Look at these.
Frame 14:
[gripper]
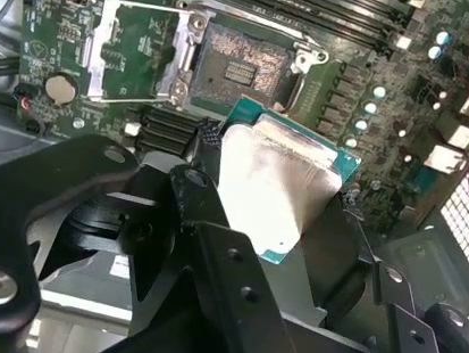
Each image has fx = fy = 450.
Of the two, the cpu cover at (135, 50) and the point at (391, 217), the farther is the point at (391, 217).
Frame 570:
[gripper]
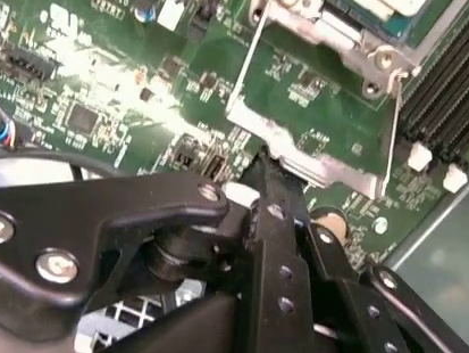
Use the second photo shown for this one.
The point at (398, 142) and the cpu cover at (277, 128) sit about 5cm from each other.
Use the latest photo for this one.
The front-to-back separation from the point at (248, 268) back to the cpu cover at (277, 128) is 10cm.
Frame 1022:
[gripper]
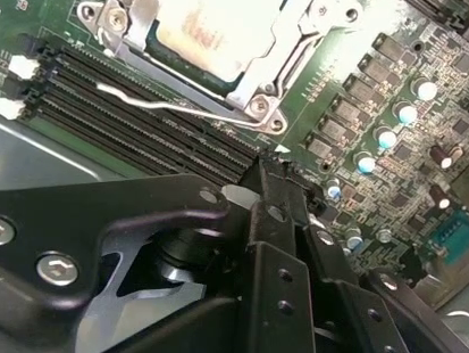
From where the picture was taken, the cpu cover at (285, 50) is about 19cm away.
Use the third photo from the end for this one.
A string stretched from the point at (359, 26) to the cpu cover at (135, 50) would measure 15cm.
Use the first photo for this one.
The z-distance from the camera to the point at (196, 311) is 8cm.
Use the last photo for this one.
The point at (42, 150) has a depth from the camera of 21cm.
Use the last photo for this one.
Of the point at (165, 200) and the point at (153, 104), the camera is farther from the point at (153, 104).
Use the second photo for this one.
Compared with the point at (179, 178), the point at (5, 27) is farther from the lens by 6cm.
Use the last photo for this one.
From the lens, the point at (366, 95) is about 20cm away.
